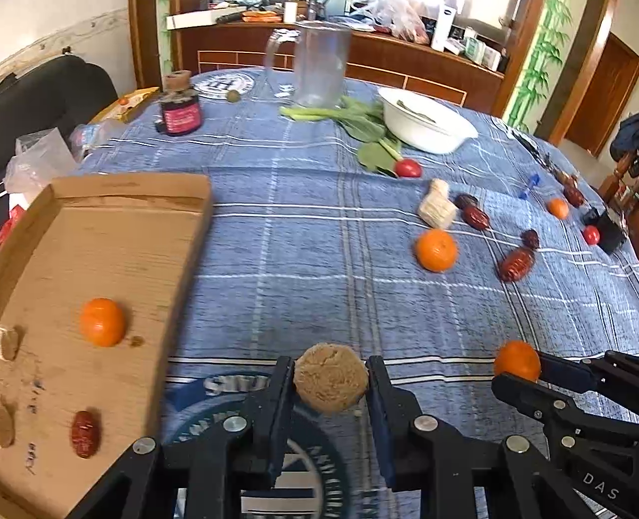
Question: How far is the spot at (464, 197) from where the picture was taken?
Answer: 0.312 meters

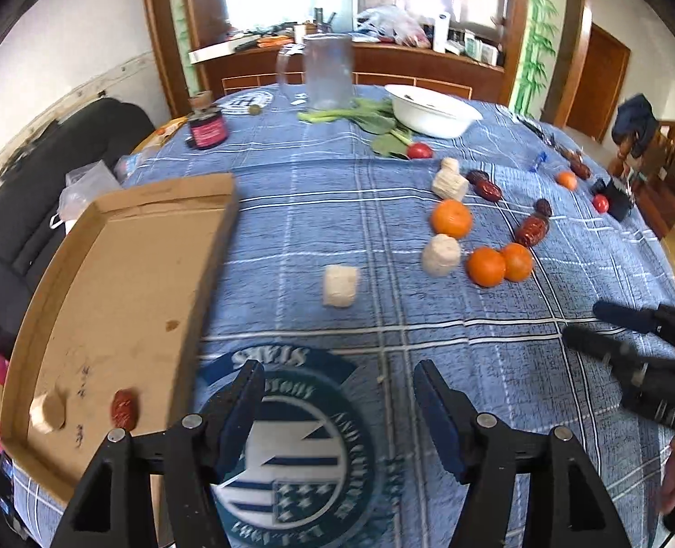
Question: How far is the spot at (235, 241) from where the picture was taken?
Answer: 0.240 meters

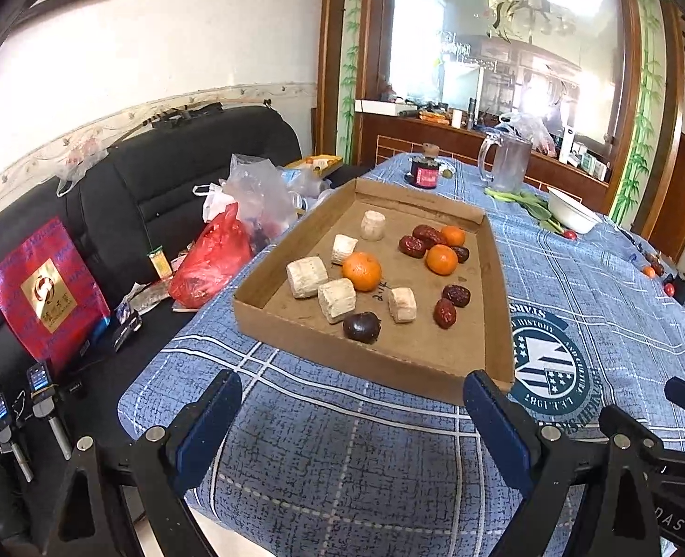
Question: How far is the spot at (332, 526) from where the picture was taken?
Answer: 0.108 meters

